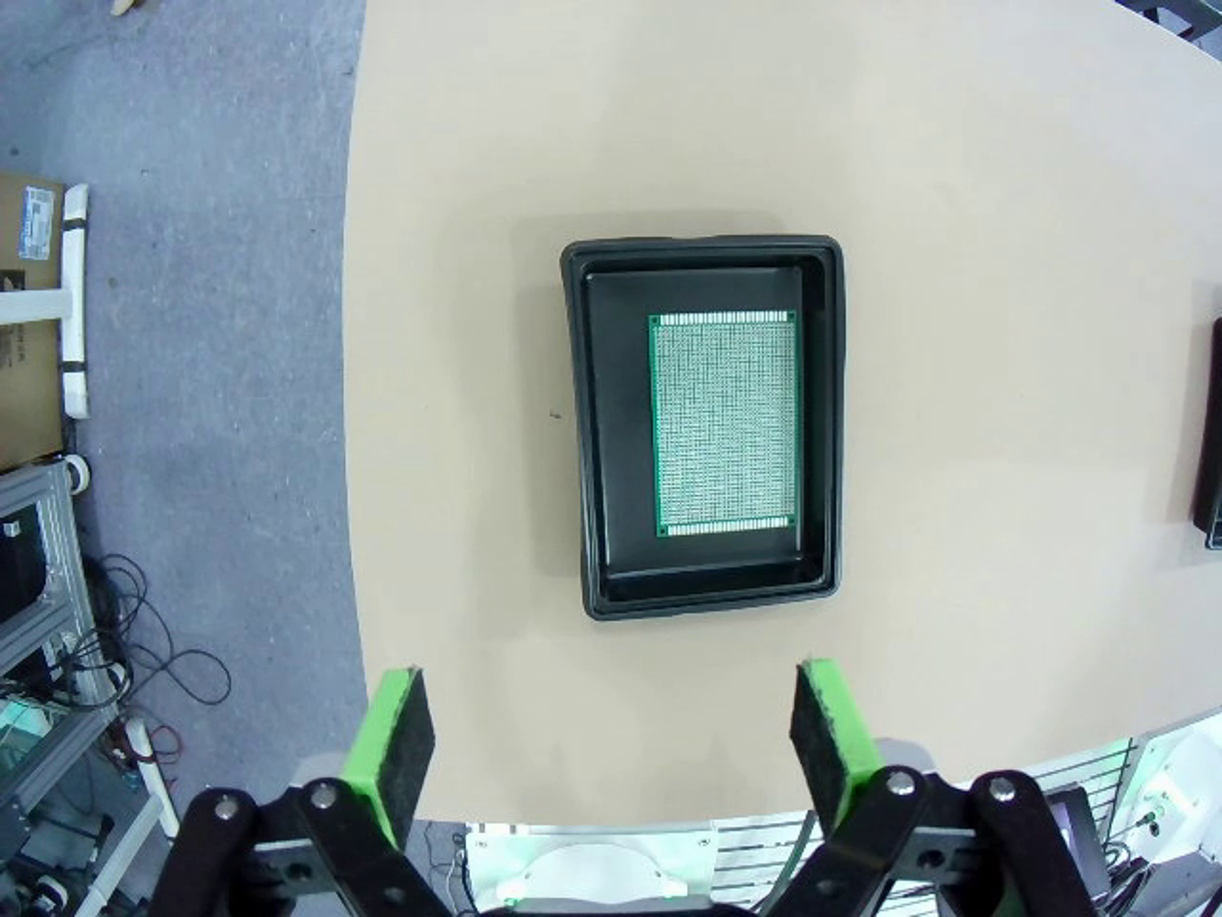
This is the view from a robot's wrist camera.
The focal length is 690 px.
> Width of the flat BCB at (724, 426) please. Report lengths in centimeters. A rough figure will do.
8 cm
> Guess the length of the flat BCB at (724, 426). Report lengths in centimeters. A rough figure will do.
12 cm
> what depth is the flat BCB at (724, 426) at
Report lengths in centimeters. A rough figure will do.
36 cm
